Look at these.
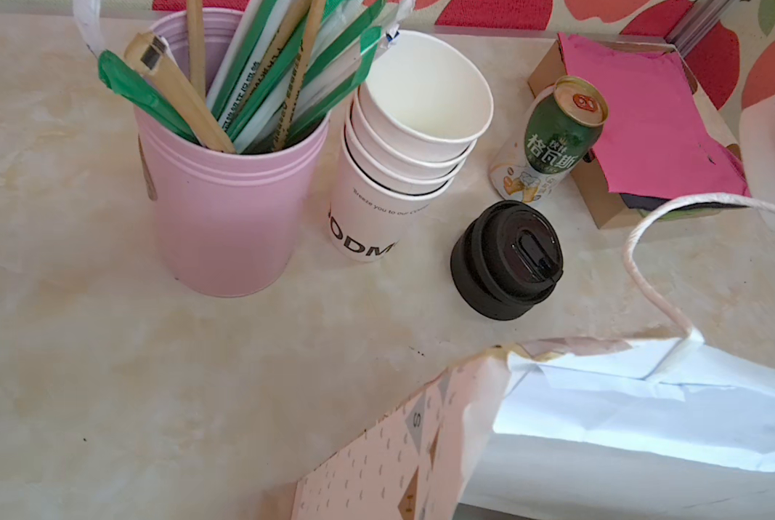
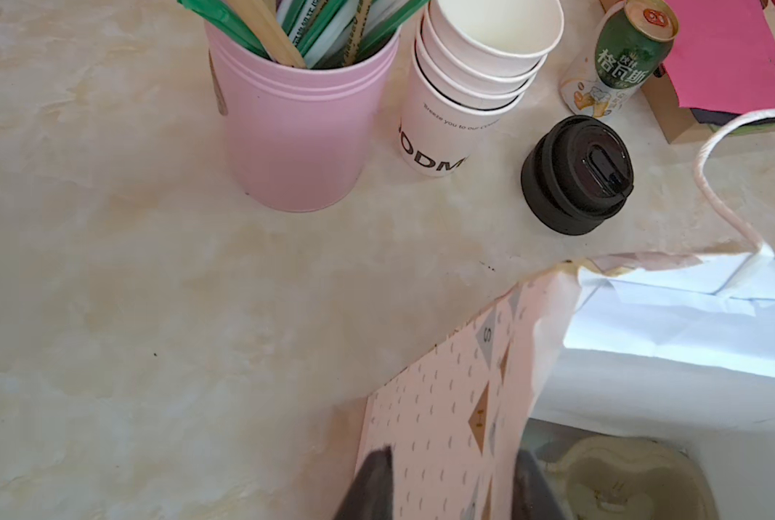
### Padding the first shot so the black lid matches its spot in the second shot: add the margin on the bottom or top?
bottom

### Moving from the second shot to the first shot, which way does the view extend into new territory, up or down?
up

